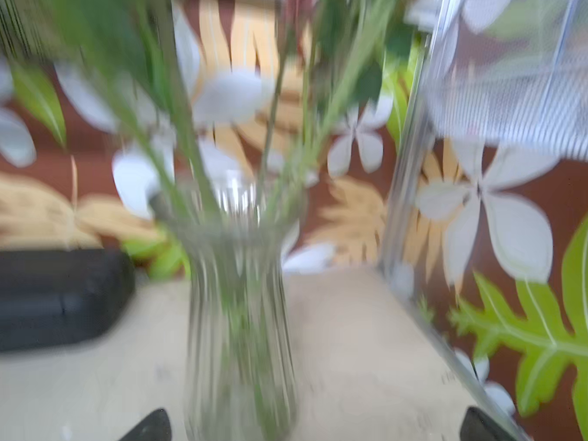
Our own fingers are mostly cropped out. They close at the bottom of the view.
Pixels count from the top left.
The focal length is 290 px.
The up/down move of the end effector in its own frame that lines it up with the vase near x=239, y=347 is 2.4 inches down.
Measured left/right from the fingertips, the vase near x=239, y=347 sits 2.2 inches left.
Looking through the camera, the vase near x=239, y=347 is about 8.3 inches away.
